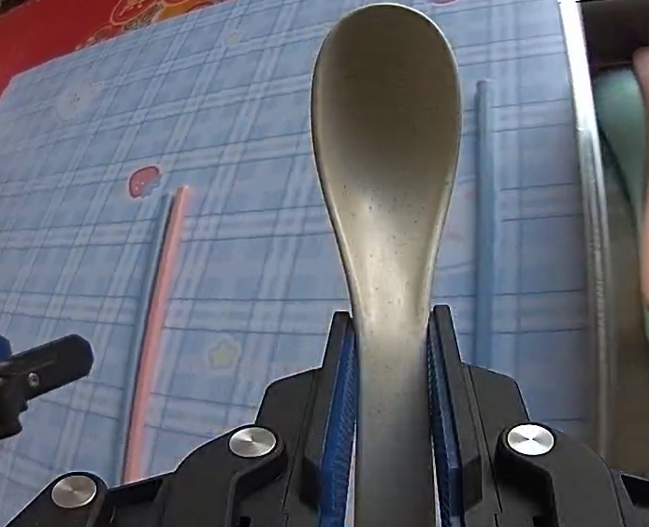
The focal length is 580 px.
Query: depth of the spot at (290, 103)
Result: approx. 32.6 cm
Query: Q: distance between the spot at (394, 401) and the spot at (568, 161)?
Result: approx. 16.6 cm
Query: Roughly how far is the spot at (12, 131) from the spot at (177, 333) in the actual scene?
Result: approx. 34.7 cm
